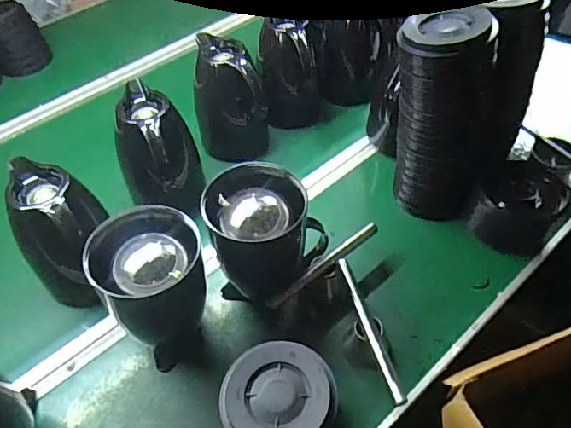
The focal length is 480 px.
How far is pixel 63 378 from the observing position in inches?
25.98

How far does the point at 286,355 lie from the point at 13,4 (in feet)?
3.352

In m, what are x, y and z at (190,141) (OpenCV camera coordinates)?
(-0.153, -0.116, 0.781)

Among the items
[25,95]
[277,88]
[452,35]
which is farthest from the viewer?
[25,95]

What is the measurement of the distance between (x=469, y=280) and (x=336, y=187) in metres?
0.259

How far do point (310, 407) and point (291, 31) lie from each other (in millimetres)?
604

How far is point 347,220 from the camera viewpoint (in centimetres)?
80.1

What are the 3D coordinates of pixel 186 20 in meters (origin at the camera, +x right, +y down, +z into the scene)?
(-0.263, -0.516, 1.288)

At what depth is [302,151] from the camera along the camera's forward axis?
2.961ft

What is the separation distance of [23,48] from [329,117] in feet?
2.370

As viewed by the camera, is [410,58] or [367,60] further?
[367,60]

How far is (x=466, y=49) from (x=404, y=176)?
0.234m

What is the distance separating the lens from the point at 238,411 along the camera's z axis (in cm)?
50.5

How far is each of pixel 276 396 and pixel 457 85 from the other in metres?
0.464

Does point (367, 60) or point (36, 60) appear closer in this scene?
point (367, 60)

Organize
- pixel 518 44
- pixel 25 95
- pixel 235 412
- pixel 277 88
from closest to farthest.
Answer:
pixel 235 412, pixel 518 44, pixel 277 88, pixel 25 95

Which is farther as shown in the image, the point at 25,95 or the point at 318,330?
the point at 25,95

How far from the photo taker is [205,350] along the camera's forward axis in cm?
67.9

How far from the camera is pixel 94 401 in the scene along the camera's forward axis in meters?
0.633

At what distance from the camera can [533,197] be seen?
723 mm

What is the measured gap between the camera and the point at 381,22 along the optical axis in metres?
0.915

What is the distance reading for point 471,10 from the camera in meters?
0.634

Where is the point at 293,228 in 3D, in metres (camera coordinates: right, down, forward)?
(0.010, 0.018, 0.598)
